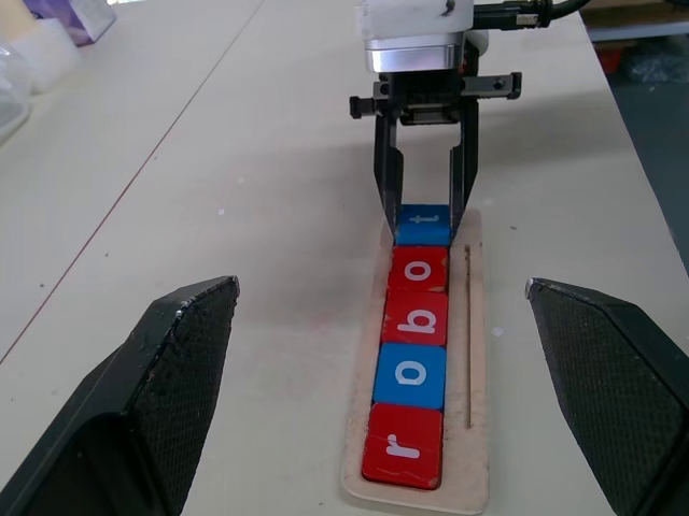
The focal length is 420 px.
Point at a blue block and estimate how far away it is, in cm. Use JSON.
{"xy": [410, 375], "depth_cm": 19.4}
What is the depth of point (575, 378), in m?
0.081
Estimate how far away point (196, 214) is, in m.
0.301
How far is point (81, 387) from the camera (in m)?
0.061
